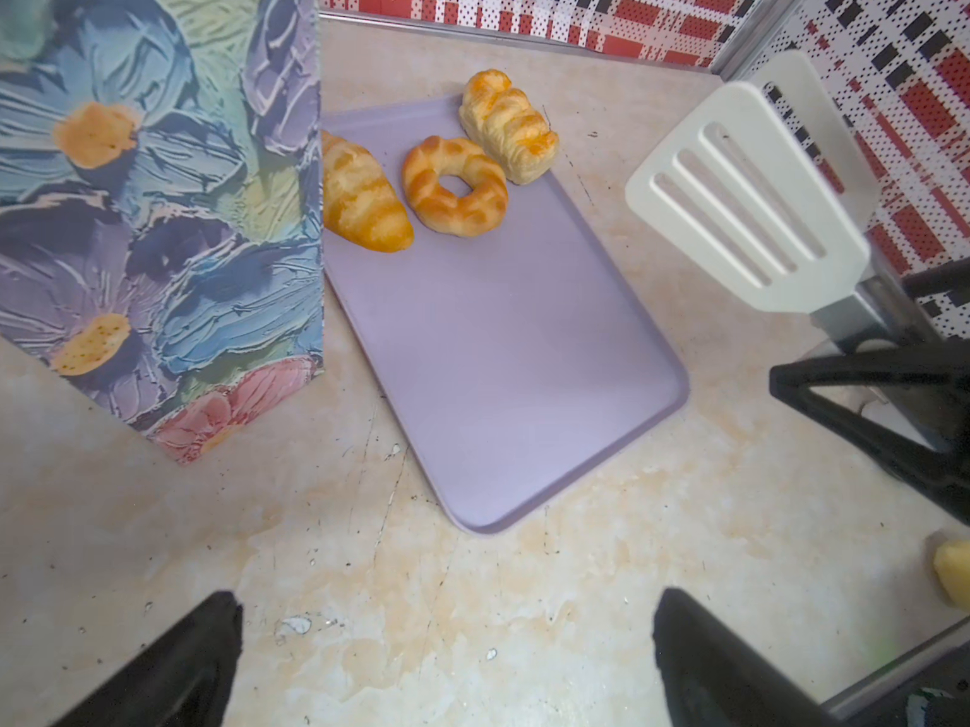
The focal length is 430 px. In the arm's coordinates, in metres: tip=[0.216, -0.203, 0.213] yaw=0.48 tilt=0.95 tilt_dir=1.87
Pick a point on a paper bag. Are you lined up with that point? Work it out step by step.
Paper bag: pixel (94, 196)
Where the gripper would land if it went straight down: (362, 606)
Offset right in the picture ~ -0.096 m
Offset up in the picture ~ 0.094 m
Picture right, in the arm's axes = (cos(yaw), sin(yaw)) = (cos(0.48), sin(0.48)) = (0.887, 0.462)
Picture up, in the arm's axes = (-sin(yaw), cos(yaw)) = (-0.462, 0.887)
Move = offset right * picture right + offset up * picture up = -0.096 * (0.887, 0.462) + 0.094 * (-0.462, 0.887) = (-0.129, 0.039) m
New position = tip + move = (0.216, -0.203) + (-0.129, 0.039) = (0.087, -0.164) m
Length of the move = sqrt((-0.129)**2 + 0.039**2) = 0.135 m
Lined up (within 0.02 m)? 0.135 >= 0.02, so no
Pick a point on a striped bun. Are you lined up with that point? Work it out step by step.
Striped bun: pixel (362, 196)
Where the gripper would land if it went straight down: (362, 606)
Offset right in the picture ~ -0.027 m
Offset up in the picture ~ 0.273 m
Picture right, in the arm's axes = (cos(yaw), sin(yaw)) = (cos(0.48), sin(0.48)) = (0.887, 0.462)
Picture up, in the arm's axes = (-sin(yaw), cos(yaw)) = (-0.462, 0.887)
Move = offset right * picture right + offset up * picture up = -0.027 * (0.887, 0.462) + 0.273 * (-0.462, 0.887) = (-0.150, 0.230) m
New position = tip + move = (0.216, -0.203) + (-0.150, 0.230) = (0.066, 0.027) m
Length of the move = sqrt((-0.150)**2 + 0.230**2) = 0.275 m
Lined up (within 0.02 m)? 0.275 >= 0.02, so no
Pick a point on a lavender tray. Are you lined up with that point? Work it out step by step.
Lavender tray: pixel (487, 360)
Where the gripper would land if it went straight down: (362, 606)
Offset right in the picture ~ 0.088 m
Offset up in the picture ~ 0.172 m
Picture right, in the arm's axes = (cos(yaw), sin(yaw)) = (cos(0.48), sin(0.48)) = (0.887, 0.462)
Picture up, in the arm's axes = (-sin(yaw), cos(yaw)) = (-0.462, 0.887)
Move = offset right * picture right + offset up * picture up = 0.088 * (0.887, 0.462) + 0.172 * (-0.462, 0.887) = (-0.001, 0.193) m
New position = tip + move = (0.216, -0.203) + (-0.001, 0.193) = (0.215, -0.010) m
Length of the move = sqrt((-0.001)**2 + 0.193**2) = 0.193 m
Lined up (within 0.02 m)? 0.193 >= 0.02, so no
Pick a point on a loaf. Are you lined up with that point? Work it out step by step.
Loaf: pixel (511, 128)
Where the gripper would land if it went straight down: (362, 606)
Offset right in the picture ~ 0.105 m
Offset up in the picture ~ 0.383 m
Picture right, in the arm's axes = (cos(yaw), sin(yaw)) = (cos(0.48), sin(0.48)) = (0.887, 0.462)
Picture up, in the arm's axes = (-sin(yaw), cos(yaw)) = (-0.462, 0.887)
Move = offset right * picture right + offset up * picture up = 0.105 * (0.887, 0.462) + 0.383 * (-0.462, 0.887) = (-0.084, 0.388) m
New position = tip + move = (0.216, -0.203) + (-0.084, 0.388) = (0.132, 0.185) m
Length of the move = sqrt((-0.084)**2 + 0.388**2) = 0.397 m
Lined up (within 0.02 m)? 0.397 >= 0.02, so no
